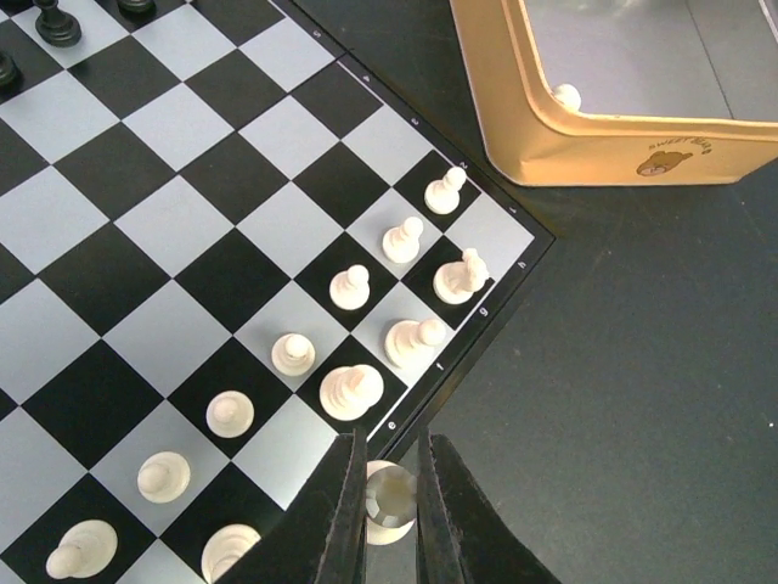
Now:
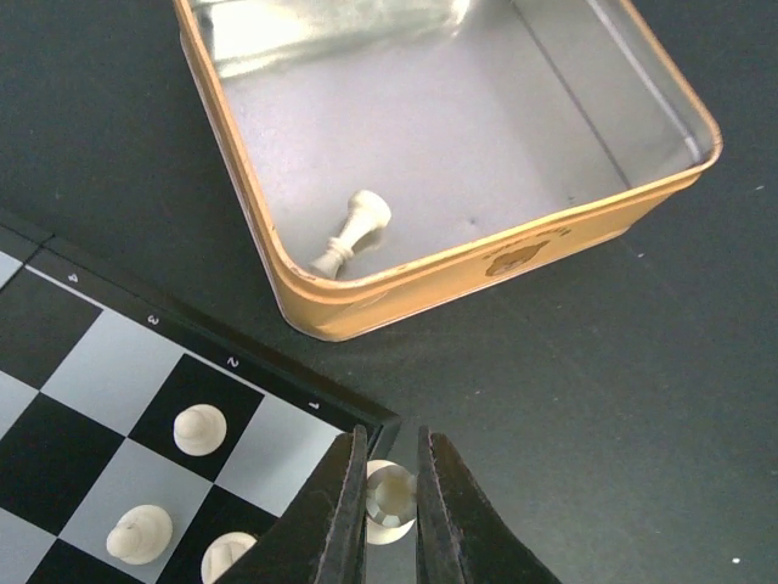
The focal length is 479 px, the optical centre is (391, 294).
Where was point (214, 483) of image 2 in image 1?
[444, 234]
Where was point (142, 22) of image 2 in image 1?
out of view
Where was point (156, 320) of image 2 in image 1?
[416, 122]
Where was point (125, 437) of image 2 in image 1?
[390, 186]
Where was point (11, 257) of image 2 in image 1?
[328, 52]
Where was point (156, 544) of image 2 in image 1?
[410, 251]
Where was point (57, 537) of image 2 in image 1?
[345, 230]
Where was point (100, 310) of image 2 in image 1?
[381, 104]
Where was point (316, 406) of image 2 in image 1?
[514, 211]
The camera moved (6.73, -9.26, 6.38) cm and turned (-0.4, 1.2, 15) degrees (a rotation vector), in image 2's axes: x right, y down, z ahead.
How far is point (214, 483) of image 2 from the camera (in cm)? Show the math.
Match in image 1: (444, 234)
Lens distortion: small
With the camera's turn undone = (444, 234) rotated by (0.4, -1.2, -15) degrees = (416, 220)
Parallax in y = 220 - 483 = -263 px
Pixels from centre = 220 - 294 = -74 px
Depth = (focal length * move down - pixels from centre * move ahead) / parallax = (479 * (-9.26) - (-74) * 6.38) / (-263) = (-4435.54 - (-472.12)) / (-263) = -3963.42 / (-263) = 15.1 cm
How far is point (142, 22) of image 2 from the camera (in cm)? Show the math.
Match in image 1: out of view, so can't triangulate
Depth by eye: about 22.6 cm
